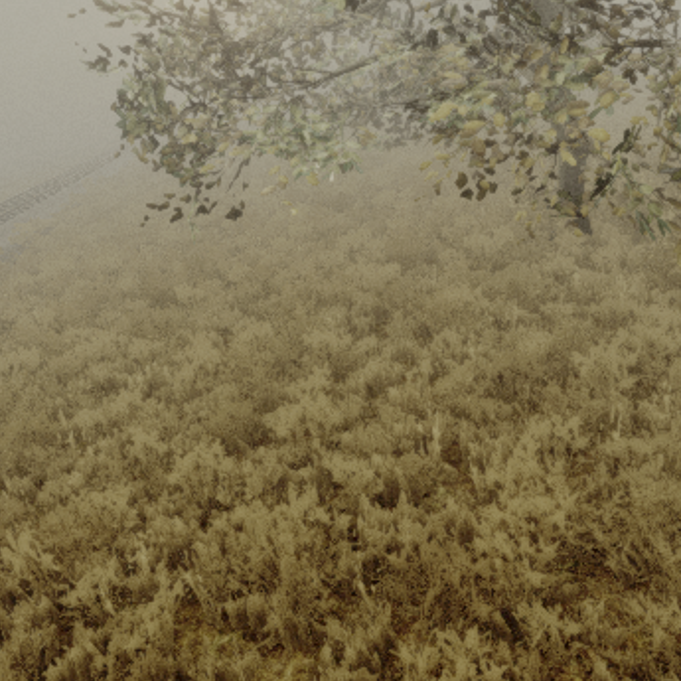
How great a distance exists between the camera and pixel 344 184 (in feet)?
53.4

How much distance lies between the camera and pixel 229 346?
29.5ft

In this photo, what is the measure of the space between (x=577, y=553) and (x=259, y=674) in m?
2.34

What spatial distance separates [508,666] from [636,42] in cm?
522

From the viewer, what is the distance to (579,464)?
5605 mm

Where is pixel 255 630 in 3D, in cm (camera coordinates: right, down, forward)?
(-62, 198, 474)

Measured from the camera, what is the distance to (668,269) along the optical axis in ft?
26.5

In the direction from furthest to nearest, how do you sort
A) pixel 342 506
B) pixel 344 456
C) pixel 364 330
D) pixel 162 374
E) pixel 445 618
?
pixel 364 330, pixel 162 374, pixel 344 456, pixel 342 506, pixel 445 618

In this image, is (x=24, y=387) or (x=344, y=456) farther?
(x=24, y=387)

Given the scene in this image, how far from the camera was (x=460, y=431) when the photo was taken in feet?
20.0

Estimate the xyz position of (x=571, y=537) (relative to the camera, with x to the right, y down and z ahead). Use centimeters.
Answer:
(154, 129, 471)

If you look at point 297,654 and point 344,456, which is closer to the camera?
point 297,654

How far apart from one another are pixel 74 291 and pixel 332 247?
18.2 ft

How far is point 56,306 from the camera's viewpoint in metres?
11.0

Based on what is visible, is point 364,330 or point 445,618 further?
point 364,330

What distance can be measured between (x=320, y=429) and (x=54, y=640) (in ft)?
9.53

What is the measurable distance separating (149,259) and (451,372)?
836 cm

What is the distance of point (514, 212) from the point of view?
38.6 ft

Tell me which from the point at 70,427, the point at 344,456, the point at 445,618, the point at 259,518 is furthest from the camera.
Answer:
the point at 70,427

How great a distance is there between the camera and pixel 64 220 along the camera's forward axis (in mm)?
21378

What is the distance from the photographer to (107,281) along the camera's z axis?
11.9 metres

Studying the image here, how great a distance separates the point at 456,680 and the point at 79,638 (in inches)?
101

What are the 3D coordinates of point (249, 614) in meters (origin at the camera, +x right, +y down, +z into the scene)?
(-0.66, 1.87, 4.71)
